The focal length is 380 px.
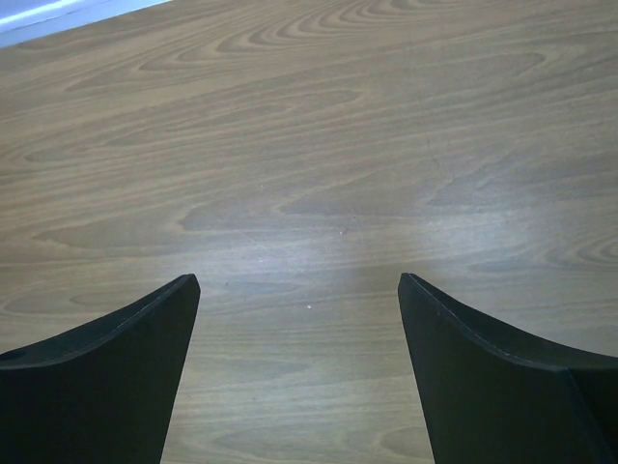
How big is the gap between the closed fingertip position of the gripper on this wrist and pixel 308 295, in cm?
20.0

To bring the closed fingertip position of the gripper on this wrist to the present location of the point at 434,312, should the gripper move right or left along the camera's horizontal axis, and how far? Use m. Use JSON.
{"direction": "right", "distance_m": 0.041}

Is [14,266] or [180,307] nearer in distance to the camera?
[180,307]

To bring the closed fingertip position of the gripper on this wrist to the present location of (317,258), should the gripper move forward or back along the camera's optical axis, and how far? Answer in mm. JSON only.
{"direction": "forward", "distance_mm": 196}

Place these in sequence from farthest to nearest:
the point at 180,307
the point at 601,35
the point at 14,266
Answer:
the point at 14,266 > the point at 601,35 > the point at 180,307

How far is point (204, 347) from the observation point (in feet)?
1.212

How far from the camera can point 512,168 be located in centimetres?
30.8

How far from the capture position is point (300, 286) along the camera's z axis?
0.348 m

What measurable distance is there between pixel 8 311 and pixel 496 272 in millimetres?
520

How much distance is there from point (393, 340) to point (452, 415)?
23.7 centimetres

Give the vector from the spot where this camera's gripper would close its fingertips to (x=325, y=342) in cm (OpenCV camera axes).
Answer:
(1.9, 7.8, 19.1)

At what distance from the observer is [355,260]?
0.336m

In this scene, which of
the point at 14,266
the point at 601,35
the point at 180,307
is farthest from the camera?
the point at 14,266

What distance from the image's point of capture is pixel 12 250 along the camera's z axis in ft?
1.426

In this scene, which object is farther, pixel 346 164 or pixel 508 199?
pixel 346 164

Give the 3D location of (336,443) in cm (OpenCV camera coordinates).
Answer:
(2.2, 18.6, 33.4)

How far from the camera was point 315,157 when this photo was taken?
1.147 ft

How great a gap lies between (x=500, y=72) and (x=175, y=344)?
0.324m

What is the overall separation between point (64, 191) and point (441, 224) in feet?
1.316

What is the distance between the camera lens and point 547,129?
302 mm

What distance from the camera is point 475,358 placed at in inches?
3.22

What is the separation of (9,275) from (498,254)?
52.0 cm

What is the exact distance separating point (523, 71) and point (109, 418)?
14.16 inches

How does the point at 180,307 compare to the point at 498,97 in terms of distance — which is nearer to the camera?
the point at 180,307

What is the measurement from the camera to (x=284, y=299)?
0.351m

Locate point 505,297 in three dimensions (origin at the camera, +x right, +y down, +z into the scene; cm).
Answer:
(15.7, 5.1, 30.5)

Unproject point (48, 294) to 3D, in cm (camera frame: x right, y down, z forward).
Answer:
(-29.4, 6.7, 41.9)
